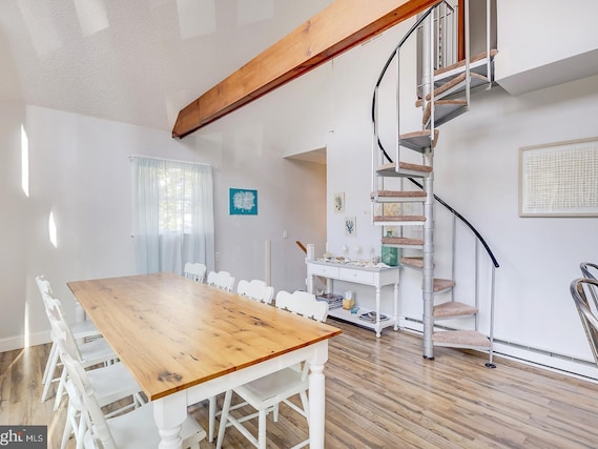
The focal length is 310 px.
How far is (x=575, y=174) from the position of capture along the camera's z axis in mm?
2481

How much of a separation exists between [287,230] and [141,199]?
2353 mm

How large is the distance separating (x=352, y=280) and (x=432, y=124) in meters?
1.94

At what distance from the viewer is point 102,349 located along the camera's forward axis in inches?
83.1

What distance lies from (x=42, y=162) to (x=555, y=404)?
16.2ft

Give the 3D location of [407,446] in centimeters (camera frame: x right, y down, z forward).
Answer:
(61, 125, 174)

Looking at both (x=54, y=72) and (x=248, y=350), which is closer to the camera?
(x=248, y=350)

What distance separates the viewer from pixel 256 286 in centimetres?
225

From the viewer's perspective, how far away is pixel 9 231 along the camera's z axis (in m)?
3.16

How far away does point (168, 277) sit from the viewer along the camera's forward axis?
9.75 feet

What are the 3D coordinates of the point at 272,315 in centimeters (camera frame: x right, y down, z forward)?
(-15, 52, 179)

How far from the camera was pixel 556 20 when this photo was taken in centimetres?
206

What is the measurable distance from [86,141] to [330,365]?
349 centimetres

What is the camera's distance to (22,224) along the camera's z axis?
10.6 feet

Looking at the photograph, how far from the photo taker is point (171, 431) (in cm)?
104

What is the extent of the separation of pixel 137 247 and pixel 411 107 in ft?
11.8

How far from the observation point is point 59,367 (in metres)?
2.80

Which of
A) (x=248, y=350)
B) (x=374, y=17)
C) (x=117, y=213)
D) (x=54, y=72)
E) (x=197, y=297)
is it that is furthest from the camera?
(x=117, y=213)

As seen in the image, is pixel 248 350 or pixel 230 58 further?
pixel 230 58

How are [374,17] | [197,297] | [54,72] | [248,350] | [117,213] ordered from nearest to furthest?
[248,350] < [374,17] < [197,297] < [54,72] < [117,213]

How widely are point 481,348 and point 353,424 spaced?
4.94ft

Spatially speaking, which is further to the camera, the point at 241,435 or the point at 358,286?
the point at 358,286

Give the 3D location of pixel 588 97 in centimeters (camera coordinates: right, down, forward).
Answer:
(232, -102, 242)
